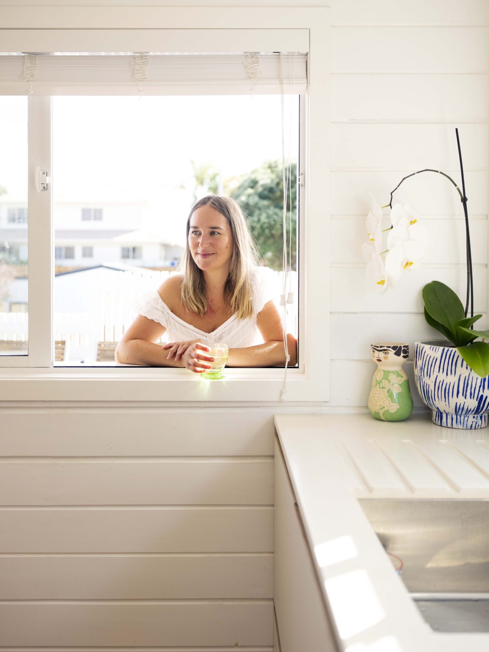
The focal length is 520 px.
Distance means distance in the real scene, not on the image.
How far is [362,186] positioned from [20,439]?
1202 mm

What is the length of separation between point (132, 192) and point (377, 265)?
5.19 ft

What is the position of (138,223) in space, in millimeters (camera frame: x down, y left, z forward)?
(-557, 576, 2824)

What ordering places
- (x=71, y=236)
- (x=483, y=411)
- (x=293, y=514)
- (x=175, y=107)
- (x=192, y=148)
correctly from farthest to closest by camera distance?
(x=71, y=236) > (x=192, y=148) > (x=175, y=107) > (x=483, y=411) > (x=293, y=514)

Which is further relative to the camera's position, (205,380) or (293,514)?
(205,380)

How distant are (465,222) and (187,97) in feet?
3.06

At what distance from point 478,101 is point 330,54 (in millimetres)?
428

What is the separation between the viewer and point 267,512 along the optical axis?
1.50 m

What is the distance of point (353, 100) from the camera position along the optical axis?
4.72 feet

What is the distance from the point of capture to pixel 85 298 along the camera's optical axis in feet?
6.63

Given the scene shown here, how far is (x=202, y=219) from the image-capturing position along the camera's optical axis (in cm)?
179

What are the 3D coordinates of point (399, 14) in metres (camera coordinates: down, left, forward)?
(-0.85, -0.42, 1.42)

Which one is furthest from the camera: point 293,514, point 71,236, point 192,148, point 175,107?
point 71,236

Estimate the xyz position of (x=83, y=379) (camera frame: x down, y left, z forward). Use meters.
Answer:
(0.15, 0.45, 1.47)

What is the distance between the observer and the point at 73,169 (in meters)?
2.06

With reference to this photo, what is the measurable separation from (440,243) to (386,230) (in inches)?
7.0

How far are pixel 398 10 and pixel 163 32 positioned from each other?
2.10ft

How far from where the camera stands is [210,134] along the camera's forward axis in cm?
215

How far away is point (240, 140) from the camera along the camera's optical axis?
2080 mm

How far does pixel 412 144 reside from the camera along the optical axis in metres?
1.45

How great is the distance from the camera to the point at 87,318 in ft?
6.59

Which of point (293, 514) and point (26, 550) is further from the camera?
point (26, 550)

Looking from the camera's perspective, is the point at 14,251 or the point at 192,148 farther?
the point at 192,148
